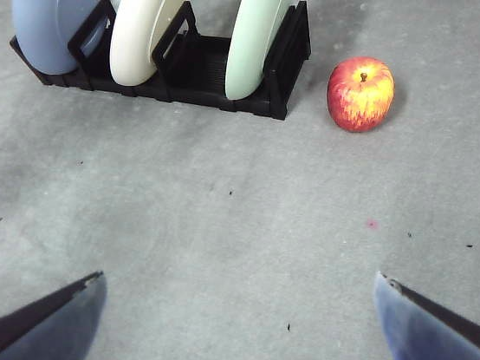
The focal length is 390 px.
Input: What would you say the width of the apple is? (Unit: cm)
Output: about 6.9cm
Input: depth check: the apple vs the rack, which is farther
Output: the rack
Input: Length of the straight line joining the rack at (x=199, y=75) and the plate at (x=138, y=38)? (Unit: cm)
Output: about 13.3cm
